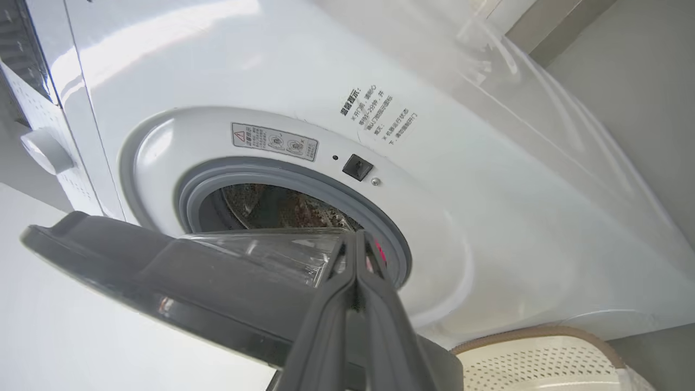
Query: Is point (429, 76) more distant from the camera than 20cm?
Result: Nope
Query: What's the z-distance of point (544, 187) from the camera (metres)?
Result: 0.193m
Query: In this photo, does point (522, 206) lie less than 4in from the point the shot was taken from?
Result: Nope
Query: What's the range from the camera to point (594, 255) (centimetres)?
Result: 23.5cm
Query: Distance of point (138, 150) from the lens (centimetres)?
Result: 27.1cm
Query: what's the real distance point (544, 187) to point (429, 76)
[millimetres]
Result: 122mm
